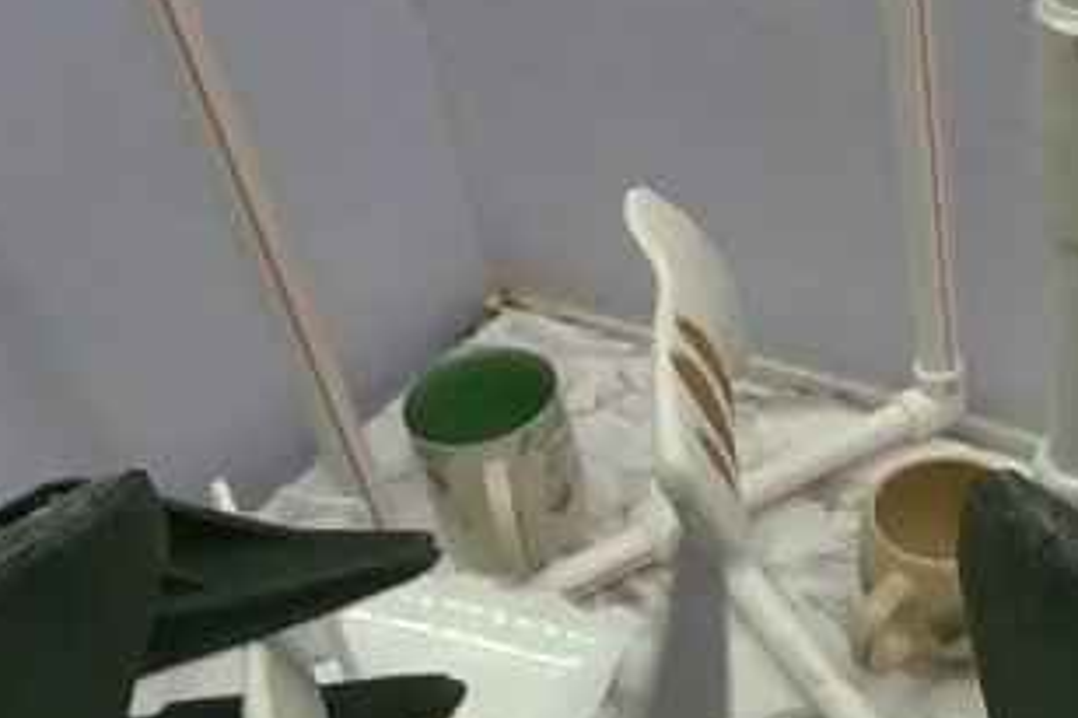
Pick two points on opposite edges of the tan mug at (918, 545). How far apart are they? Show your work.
Physical span: about 11.2 cm
Endpoints: (910, 659), (925, 460)
Apparent span = sqrt((925 - 910)^2 + (659 - 460)^2) = 200 px
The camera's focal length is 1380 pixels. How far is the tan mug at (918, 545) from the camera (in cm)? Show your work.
Distance = focal length * physical span / apparent span = 1380 * 11.2 / 200 = 77.3 cm
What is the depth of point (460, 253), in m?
1.18
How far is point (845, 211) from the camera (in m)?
0.91
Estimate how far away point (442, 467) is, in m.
0.86
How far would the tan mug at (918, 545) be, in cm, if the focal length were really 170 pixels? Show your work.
Distance = focal length * physical span / apparent span = 170 * 11.2 / 200 = 9.5 cm
